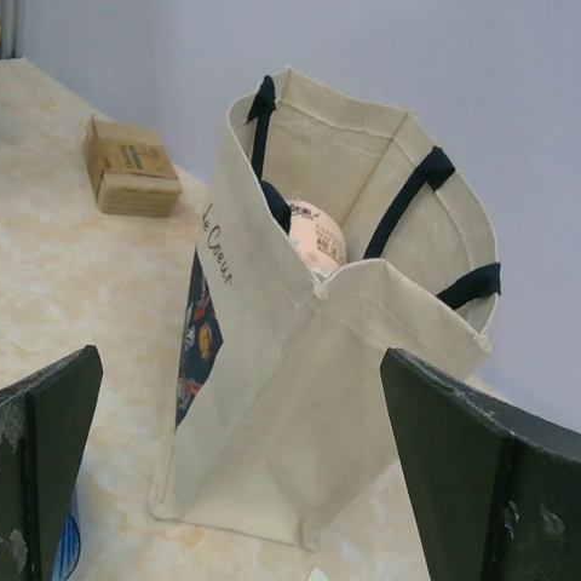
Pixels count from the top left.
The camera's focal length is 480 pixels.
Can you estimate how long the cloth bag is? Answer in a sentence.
In real life, the cloth bag is about 40.3 centimeters long.

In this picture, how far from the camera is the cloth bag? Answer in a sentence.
The cloth bag has a depth from the camera of 34.5 centimeters.

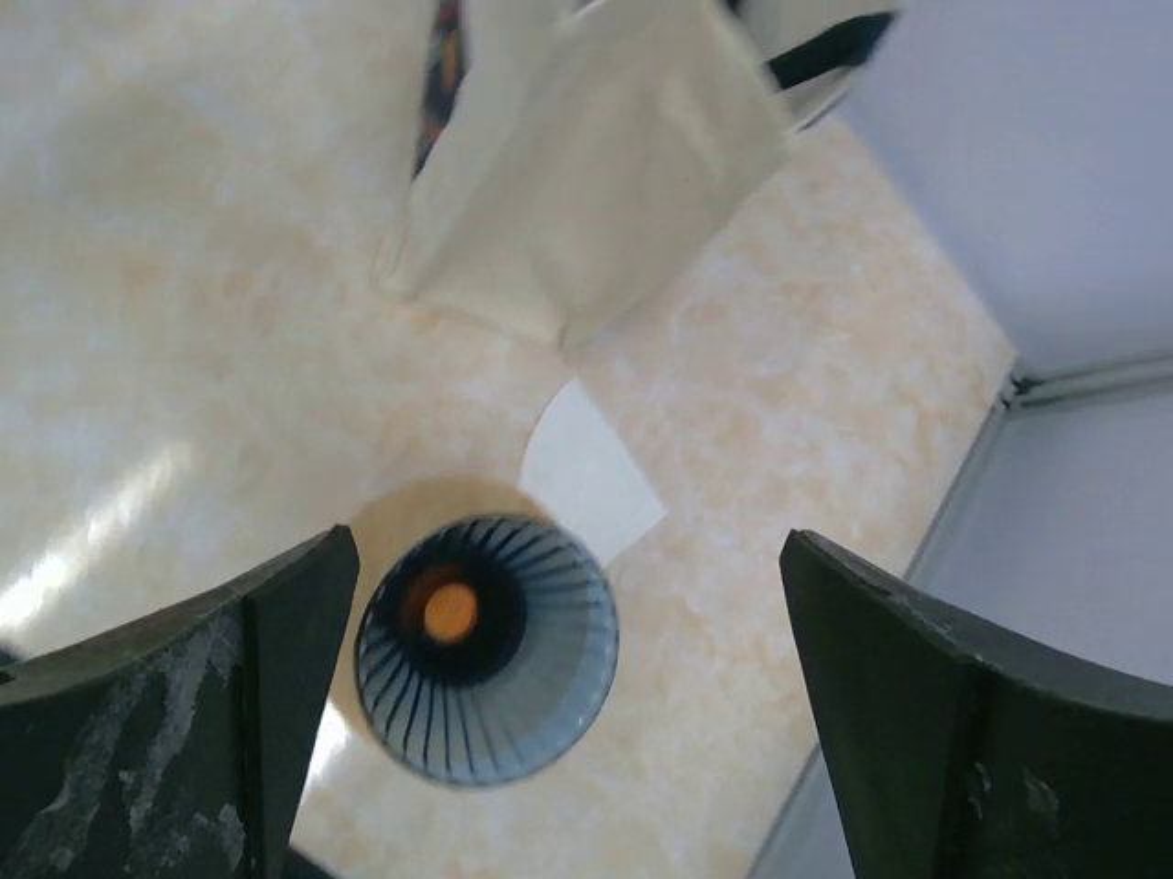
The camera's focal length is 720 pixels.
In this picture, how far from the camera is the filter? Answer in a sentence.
The filter has a depth from the camera of 31.4 centimeters.

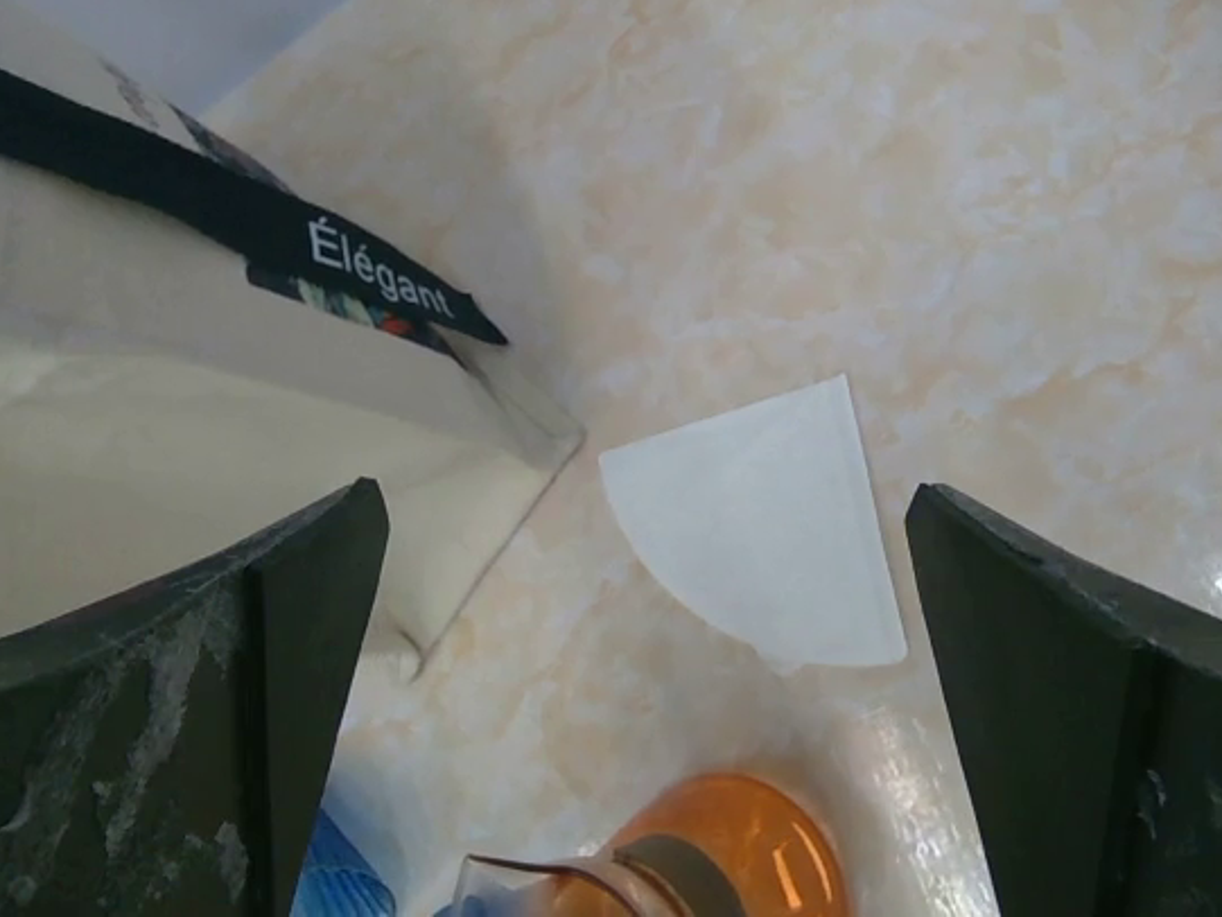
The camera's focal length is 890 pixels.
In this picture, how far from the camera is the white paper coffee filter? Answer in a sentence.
The white paper coffee filter has a depth from the camera of 37.1 centimeters.

